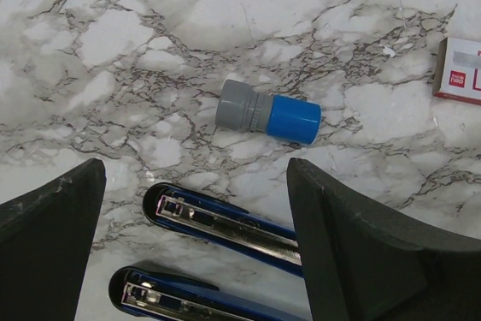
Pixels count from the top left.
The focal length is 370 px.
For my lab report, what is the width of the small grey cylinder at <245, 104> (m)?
Probably around 0.03 metres.

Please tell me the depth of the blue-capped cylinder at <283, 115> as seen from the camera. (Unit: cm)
Approximately 23 centimetres.

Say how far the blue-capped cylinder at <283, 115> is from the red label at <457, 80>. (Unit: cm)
Best guess: 12 centimetres.

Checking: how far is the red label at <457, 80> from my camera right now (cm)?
I'd estimate 24 centimetres.

